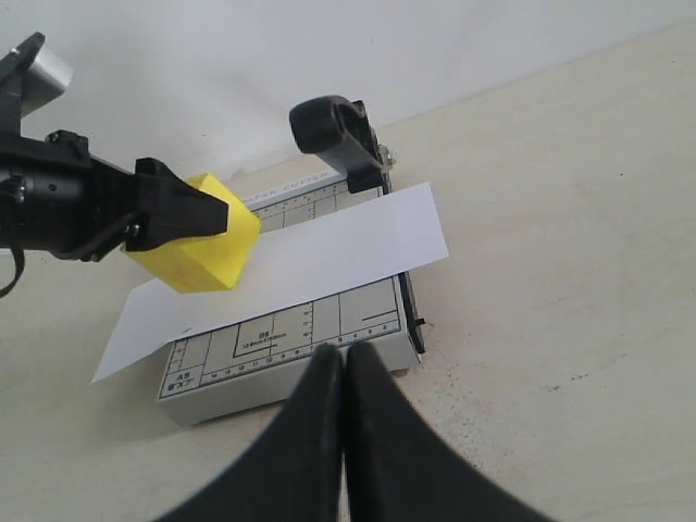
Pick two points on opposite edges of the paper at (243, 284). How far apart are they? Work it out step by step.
True size ≈ 28.1 cm
Endpoints: (113, 330), (437, 216)
Apparent size = √((437 − 113)² + (330 − 216)²) = 343 px
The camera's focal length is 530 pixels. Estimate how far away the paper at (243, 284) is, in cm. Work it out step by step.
Depth = focal length × true size / apparent size = 530 × 28.1 / 343 = 43.4 cm
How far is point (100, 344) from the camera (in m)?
0.501
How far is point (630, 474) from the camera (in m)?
0.259
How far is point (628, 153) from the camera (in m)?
0.440
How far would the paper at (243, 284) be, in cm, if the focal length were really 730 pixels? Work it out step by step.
Depth = focal length × true size / apparent size = 730 × 28.1 / 343 = 59.8 cm
